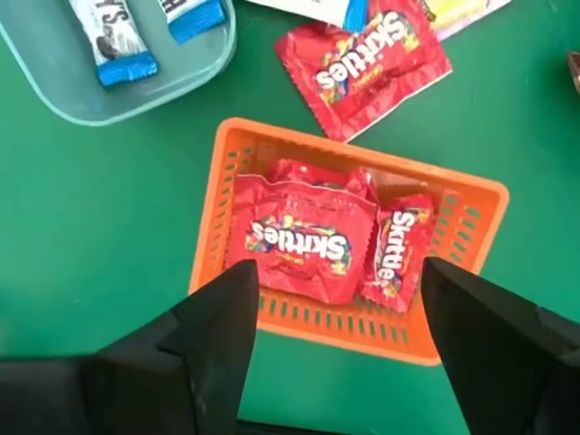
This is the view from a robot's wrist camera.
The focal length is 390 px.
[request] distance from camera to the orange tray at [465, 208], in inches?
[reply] About 8.8 in from the camera.
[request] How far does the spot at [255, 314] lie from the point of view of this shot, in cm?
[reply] Roughly 10.0 cm.
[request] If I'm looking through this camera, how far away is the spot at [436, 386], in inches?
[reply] It's roughly 11.7 in from the lens.
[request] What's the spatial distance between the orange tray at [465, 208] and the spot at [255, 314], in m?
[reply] I get 0.169 m.
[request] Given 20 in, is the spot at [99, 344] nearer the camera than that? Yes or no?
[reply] Yes
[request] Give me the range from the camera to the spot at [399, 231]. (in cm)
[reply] Roughly 24.6 cm from the viewpoint.
